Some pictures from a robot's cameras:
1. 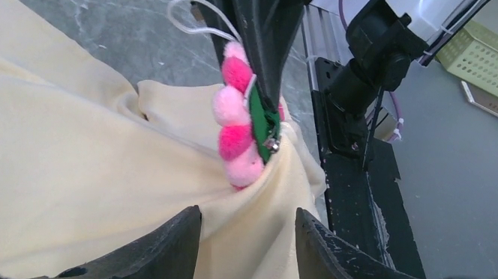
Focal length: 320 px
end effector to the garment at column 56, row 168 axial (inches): 3.7
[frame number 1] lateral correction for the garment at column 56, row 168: left
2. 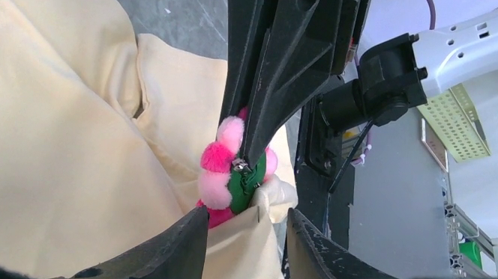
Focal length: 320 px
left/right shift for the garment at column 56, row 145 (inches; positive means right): -5.5
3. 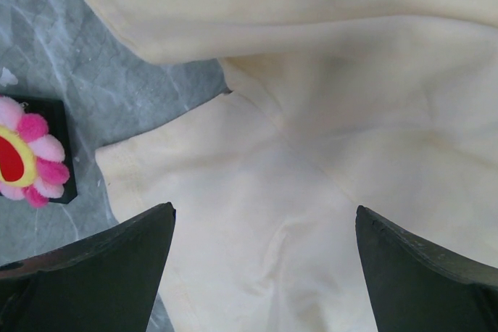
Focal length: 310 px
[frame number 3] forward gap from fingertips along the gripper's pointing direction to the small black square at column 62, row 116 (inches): 2.8
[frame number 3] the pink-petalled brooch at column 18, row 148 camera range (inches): 7.0
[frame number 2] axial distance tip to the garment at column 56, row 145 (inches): 3.1
